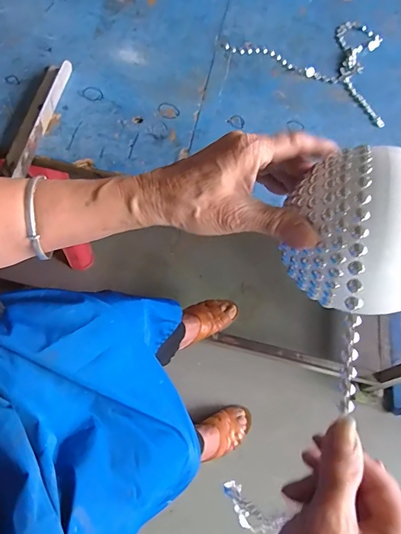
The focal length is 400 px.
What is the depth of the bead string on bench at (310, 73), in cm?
51.9
